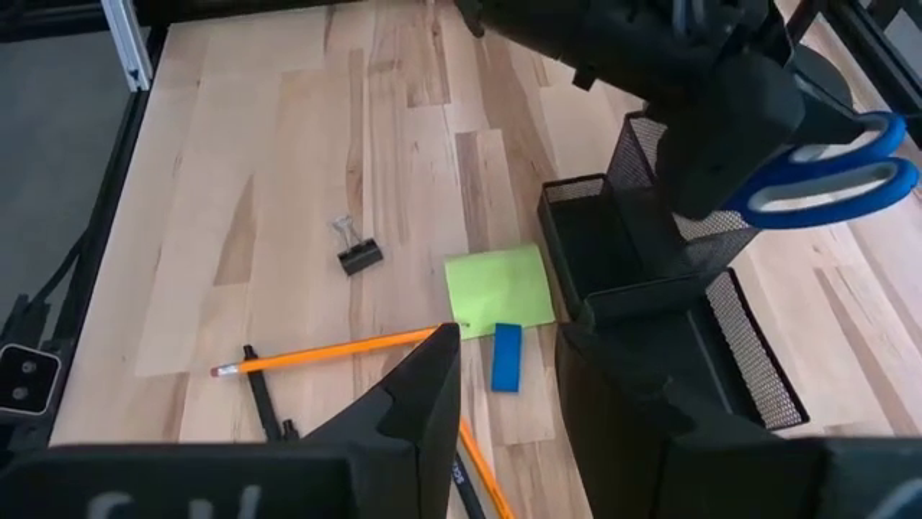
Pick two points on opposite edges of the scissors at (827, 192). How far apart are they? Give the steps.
True size ≈ 3.9 cm
Opposite edges: (805, 145), (842, 221)
Apparent size = √((842 - 805)² + (221 - 145)²) = 85 px
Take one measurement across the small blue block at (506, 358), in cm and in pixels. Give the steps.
True size ≈ 4.9 cm
Opposite edges: (504, 392), (509, 324)
Apparent size = √((509 - 504)² + (392 - 324)²) = 68 px
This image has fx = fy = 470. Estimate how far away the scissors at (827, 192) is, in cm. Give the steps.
Distance = focal length · true size / apparent size = 470 · 3.9 / 85 = 21.6 cm
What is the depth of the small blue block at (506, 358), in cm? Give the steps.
Distance = focal length · true size / apparent size = 470 · 4.9 / 68 = 33.9 cm
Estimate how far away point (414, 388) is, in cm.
7.2
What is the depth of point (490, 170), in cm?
42.3
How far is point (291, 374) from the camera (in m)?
0.34
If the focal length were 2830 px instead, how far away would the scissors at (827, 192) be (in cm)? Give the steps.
Distance = focal length · true size / apparent size = 2830 · 3.9 / 85 = 129.8 cm
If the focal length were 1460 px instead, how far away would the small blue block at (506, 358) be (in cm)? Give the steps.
Distance = focal length · true size / apparent size = 1460 · 4.9 / 68 = 105.2 cm
